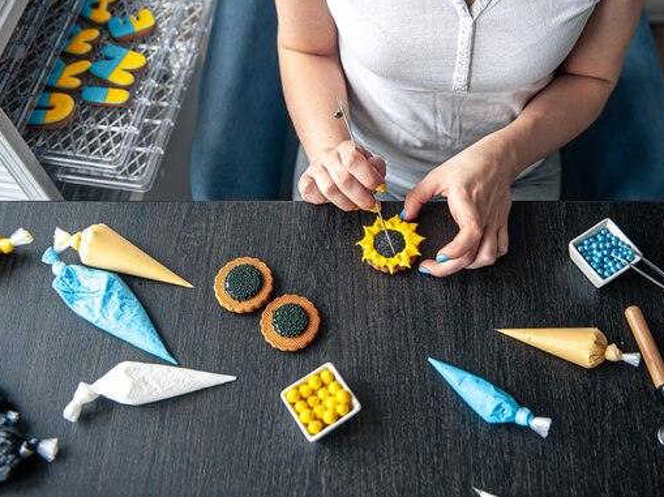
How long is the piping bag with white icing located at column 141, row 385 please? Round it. 6 in
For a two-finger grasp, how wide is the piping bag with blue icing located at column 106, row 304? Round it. 2 in
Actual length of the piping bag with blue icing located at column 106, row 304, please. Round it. 7 in
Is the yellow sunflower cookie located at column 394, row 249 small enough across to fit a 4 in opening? Yep
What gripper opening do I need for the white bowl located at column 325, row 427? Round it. 2 in
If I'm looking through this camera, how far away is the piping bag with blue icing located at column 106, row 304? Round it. 43 in
